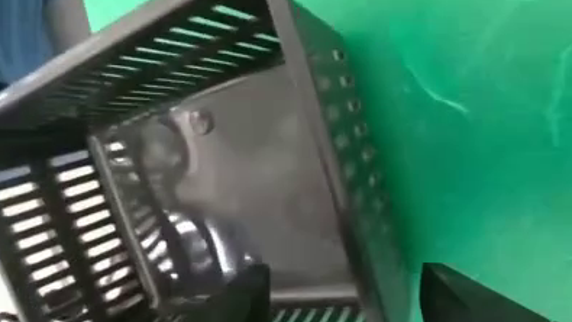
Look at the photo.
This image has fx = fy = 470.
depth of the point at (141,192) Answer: 20.7 cm
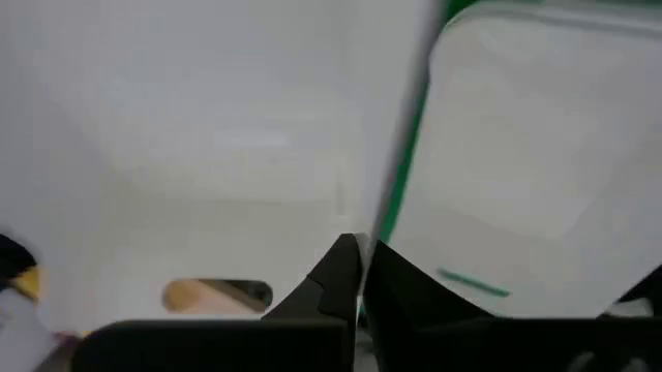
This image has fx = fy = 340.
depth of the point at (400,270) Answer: 7.5 cm
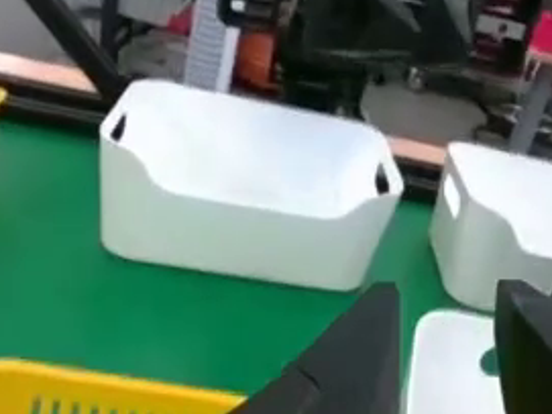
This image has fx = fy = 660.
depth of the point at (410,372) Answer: 27.4 cm
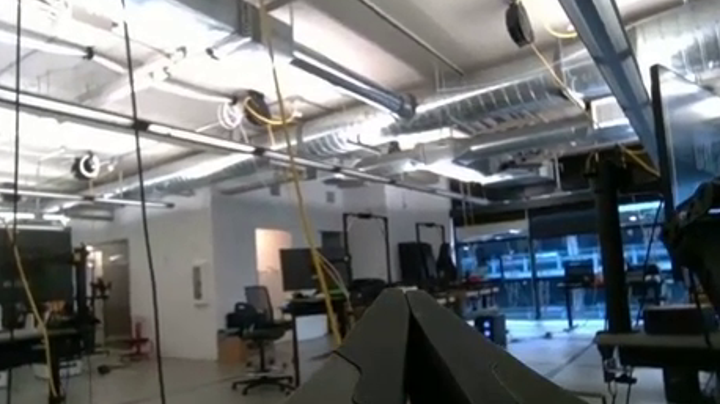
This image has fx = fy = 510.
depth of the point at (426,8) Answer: 350.0 cm
